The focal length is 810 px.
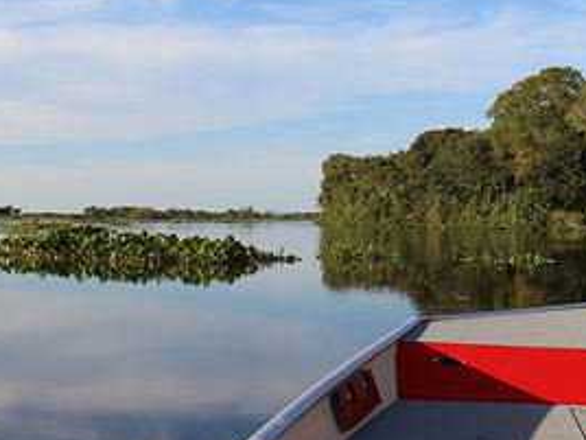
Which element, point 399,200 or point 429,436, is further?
point 399,200

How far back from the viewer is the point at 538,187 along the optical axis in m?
38.9

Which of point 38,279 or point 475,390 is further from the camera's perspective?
point 38,279

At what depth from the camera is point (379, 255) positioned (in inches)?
837

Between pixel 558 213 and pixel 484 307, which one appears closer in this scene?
pixel 484 307

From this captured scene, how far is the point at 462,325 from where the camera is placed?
4.48 meters

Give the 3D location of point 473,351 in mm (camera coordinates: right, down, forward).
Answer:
(873, 632, 3895)

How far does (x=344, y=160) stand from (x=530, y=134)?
23.5 metres

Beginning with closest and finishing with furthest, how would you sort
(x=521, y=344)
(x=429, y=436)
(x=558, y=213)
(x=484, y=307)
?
(x=429, y=436) → (x=521, y=344) → (x=484, y=307) → (x=558, y=213)

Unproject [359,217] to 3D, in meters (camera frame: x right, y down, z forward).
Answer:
(4.69, -0.17, 56.30)

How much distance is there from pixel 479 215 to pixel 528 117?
7.02 metres

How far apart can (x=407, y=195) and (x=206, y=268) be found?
112ft

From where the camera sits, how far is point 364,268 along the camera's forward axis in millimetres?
18167

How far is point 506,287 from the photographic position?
13946mm

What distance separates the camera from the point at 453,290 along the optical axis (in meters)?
13.5

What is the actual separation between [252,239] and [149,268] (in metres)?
15.7

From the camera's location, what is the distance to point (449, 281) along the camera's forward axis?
1497 centimetres

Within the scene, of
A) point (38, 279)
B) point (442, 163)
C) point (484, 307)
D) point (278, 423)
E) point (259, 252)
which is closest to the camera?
point (278, 423)

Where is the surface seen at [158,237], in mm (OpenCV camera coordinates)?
(-3334, 425, 20329)

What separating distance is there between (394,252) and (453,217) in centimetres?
2481

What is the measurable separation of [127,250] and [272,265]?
11.3ft

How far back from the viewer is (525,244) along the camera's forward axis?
2634 cm

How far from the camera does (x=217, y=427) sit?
214 inches
